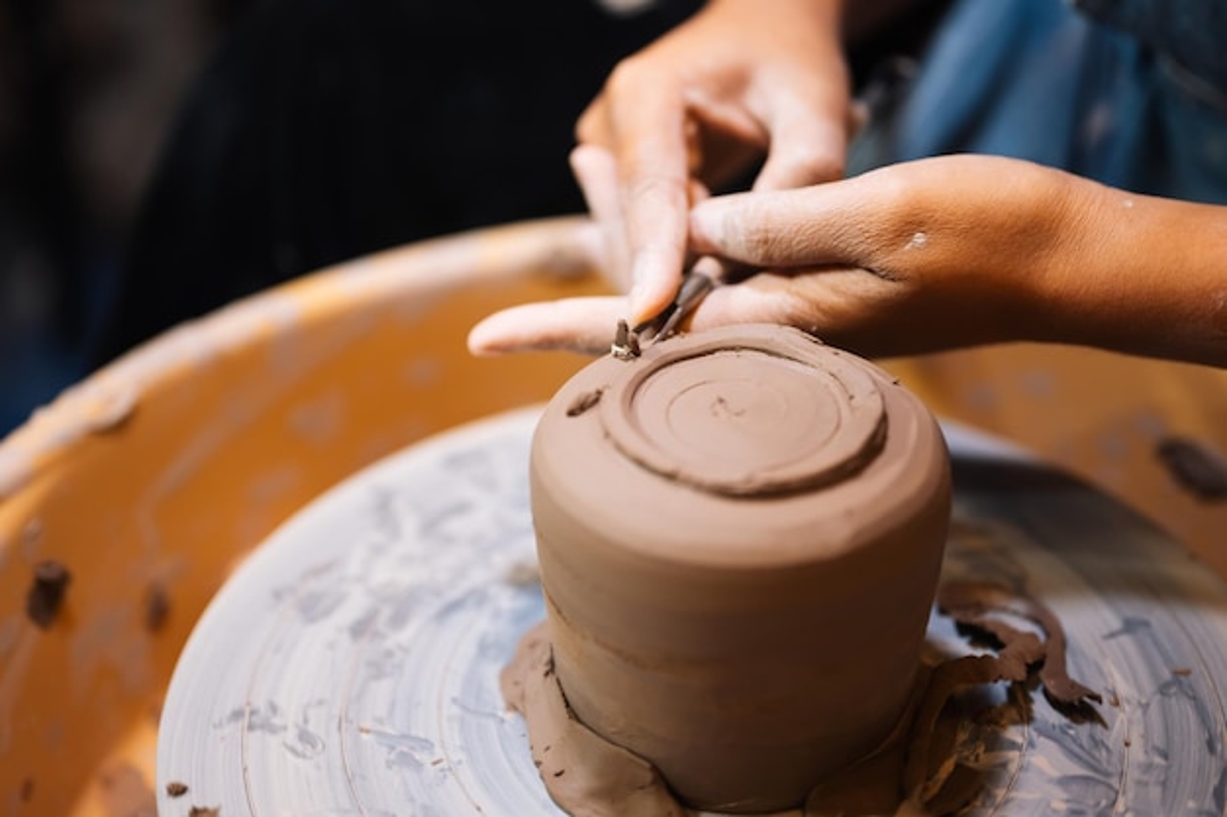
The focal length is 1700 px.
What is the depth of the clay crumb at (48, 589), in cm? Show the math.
Edge pixels: (56, 561), (39, 626)
Real size ≈ 2.3 cm
Size in pixels = √((56 − 39)² + (626 − 561)²) = 67 px
Depth = focal length × real size / size in pixels = 1700 × 2.3 / 67 = 58.4 cm
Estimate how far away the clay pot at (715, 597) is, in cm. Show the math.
Edge pixels: (742, 324), (739, 812)
Real size ≈ 12.3 cm
Size in pixels = √((742 − 739)² + (812 − 324)²) = 488 px
Depth = focal length × real size / size in pixels = 1700 × 12.3 / 488 = 42.8 cm
